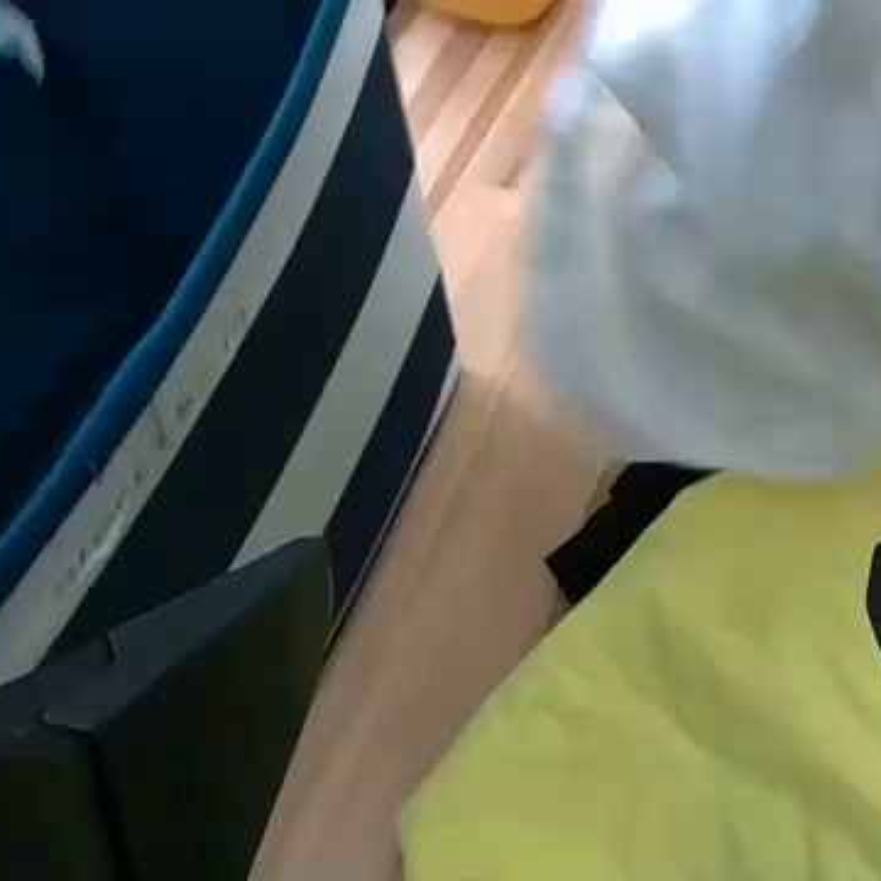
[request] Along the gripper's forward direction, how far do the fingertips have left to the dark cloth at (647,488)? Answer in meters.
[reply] about 0.28 m
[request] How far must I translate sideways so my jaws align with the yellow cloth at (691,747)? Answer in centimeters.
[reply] right 6 cm
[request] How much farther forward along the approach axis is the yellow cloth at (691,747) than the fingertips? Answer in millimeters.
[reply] about 180 mm
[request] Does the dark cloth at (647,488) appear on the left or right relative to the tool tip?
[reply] right
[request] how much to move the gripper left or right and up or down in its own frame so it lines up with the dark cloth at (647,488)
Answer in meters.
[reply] right 0.05 m, down 0.10 m
